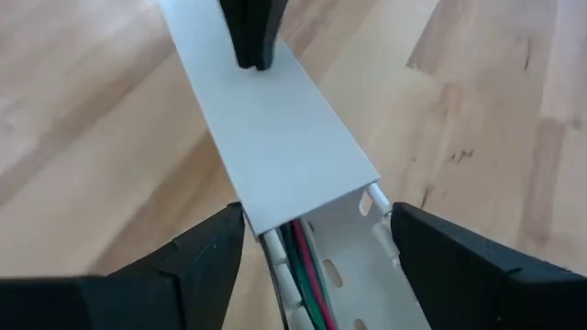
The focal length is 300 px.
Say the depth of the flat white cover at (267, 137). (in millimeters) 115
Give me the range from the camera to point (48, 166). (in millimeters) 169
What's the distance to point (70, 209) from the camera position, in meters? 0.156
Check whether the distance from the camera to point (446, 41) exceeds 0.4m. No
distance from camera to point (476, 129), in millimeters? 169
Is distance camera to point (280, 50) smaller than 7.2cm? No
